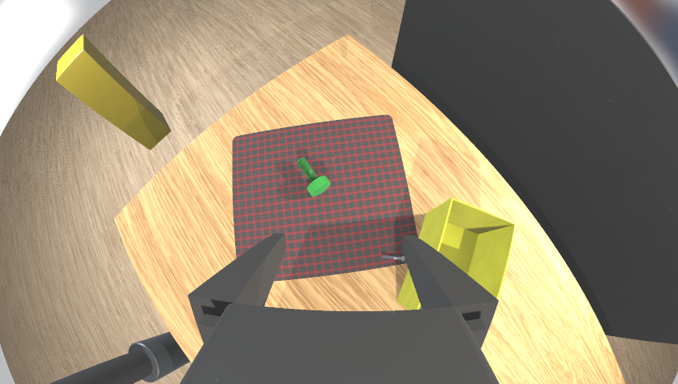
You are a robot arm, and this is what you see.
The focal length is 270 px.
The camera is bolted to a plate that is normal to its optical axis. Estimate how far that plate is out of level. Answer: 15 degrees
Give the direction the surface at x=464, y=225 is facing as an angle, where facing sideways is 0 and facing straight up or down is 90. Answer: 2 degrees
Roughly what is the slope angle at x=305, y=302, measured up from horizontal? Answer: 0 degrees
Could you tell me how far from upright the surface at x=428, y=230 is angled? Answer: 0 degrees
